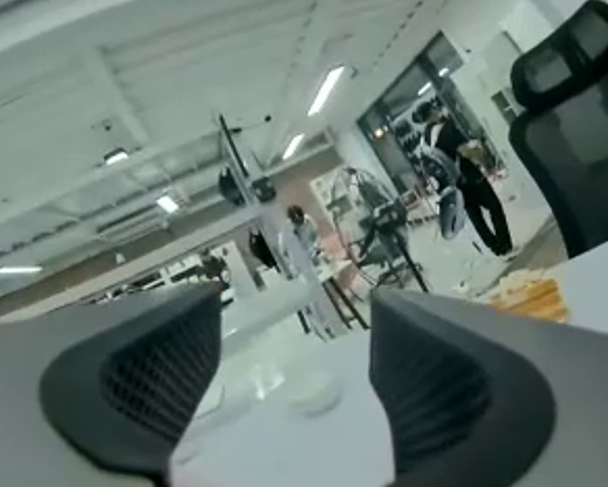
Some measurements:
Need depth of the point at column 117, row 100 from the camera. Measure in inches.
Depth: 79.7 in.
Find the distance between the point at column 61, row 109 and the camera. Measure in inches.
Depth: 77.4 in.
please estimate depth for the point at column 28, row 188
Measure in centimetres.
About 282.7 cm from the camera.
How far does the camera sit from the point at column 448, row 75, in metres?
About 3.652 m from the camera.
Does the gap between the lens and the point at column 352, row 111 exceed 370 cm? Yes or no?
Yes
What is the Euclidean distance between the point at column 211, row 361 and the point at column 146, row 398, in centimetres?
Around 3.8 cm, point to point.
